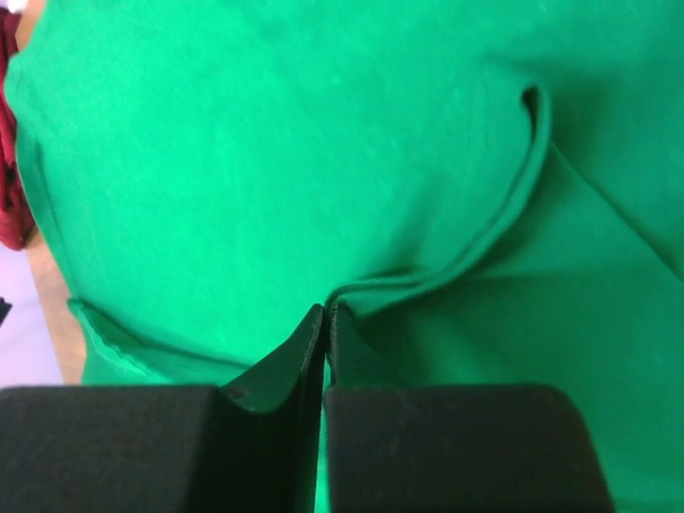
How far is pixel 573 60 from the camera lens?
4.28 inches

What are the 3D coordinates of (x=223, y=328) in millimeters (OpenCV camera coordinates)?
(-75, 43, 260)

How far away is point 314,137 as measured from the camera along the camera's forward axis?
0.176 m

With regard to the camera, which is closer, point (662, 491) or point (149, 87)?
point (662, 491)

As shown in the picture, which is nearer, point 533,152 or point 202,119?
point 533,152

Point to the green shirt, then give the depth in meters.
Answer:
(268, 160), 0.199 meters

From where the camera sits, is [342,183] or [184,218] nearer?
[342,183]

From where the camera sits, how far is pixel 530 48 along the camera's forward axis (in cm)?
11.5

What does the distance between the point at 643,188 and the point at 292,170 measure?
13.2 centimetres

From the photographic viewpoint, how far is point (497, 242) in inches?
5.21

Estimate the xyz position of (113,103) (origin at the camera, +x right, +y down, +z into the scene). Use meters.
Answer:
(-0.167, -0.113, 0.300)

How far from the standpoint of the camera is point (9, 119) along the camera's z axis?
1.376 ft

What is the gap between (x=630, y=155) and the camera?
0.344 ft

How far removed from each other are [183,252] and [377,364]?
0.719 ft

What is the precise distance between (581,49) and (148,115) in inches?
9.95

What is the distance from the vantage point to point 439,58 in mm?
133

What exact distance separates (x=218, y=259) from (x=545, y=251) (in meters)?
0.183

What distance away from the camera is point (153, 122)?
0.266m
